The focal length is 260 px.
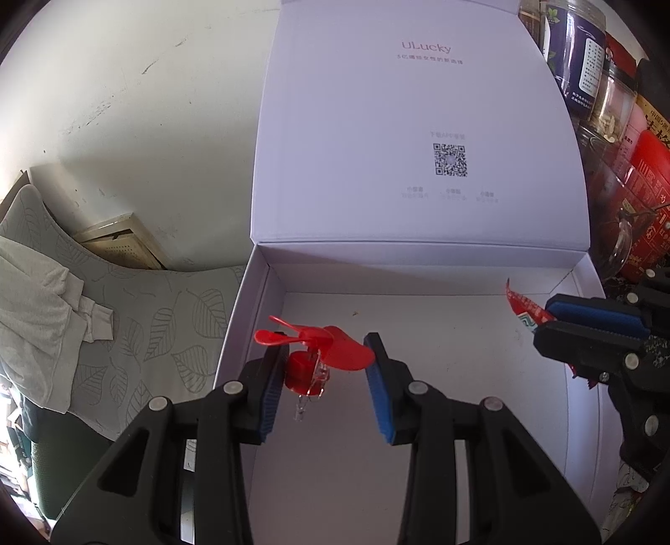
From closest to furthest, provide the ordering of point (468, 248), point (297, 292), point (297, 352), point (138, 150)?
1. point (297, 352)
2. point (468, 248)
3. point (297, 292)
4. point (138, 150)

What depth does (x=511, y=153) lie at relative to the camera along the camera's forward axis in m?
0.110

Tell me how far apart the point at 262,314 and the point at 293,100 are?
131 millimetres

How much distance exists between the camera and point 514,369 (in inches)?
4.96

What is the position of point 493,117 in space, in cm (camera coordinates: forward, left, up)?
(11.0, -9.9, 9.1)

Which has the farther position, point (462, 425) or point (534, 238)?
point (534, 238)

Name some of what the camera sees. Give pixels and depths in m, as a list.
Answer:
- small red fan [312, 348]: 0.101 m
- white box [268, 268]: 0.154 m
- grey leaf-print cushion [147, 323]: 0.496 m
- white wall [147, 105]: 0.273 m

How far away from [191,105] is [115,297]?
498 millimetres

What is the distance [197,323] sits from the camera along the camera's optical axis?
0.507m

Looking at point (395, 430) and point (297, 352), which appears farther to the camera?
point (297, 352)

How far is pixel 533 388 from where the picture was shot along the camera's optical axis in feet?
0.377

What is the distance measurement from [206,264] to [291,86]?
59.6 cm

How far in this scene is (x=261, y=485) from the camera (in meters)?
0.110

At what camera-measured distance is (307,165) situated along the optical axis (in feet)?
0.435

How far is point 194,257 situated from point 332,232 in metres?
0.594

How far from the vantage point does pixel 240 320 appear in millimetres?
123

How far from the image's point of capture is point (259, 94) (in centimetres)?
28.3

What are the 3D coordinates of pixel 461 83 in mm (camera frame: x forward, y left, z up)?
(112, -83, 115)
